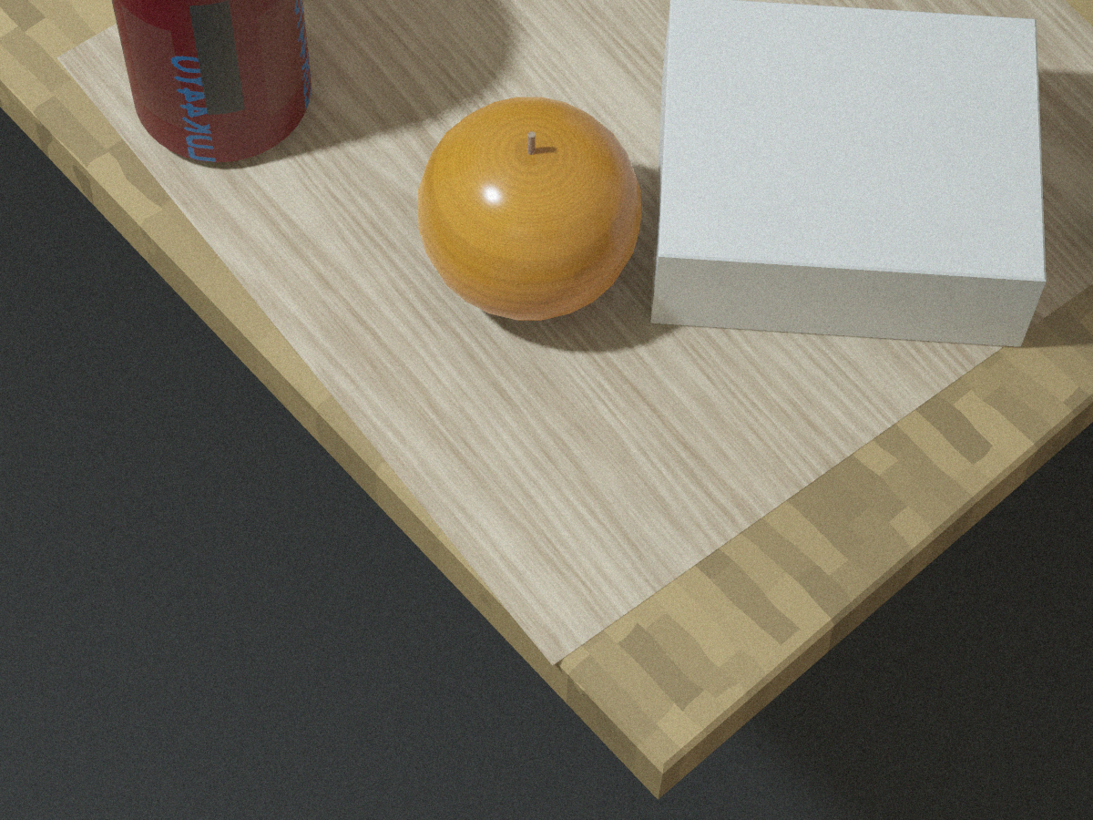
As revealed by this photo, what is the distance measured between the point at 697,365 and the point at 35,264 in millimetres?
879

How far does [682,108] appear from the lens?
2.854 ft

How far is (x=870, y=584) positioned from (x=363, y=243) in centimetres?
21.9

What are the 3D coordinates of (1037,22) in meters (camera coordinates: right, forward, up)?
(0.188, 0.949, 0.148)

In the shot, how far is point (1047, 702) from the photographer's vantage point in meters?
1.529

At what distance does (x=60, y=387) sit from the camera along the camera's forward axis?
1.615 meters

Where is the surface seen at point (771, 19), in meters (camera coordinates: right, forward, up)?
(0.080, 0.889, 0.140)

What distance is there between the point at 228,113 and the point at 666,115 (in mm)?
155

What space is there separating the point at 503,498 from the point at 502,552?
0.020m

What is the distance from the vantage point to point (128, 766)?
149.6cm

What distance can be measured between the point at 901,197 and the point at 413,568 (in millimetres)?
756

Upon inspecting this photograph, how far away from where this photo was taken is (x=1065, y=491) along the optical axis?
1596mm

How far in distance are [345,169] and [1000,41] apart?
0.241 meters

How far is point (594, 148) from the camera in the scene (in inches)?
33.01

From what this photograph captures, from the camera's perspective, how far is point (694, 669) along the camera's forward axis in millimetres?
823

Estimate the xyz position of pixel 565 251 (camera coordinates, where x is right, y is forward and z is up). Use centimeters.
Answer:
(0.6, 83.0, 5.3)

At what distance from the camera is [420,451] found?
2.815 ft

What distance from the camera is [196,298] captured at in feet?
2.955

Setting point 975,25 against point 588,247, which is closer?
point 588,247
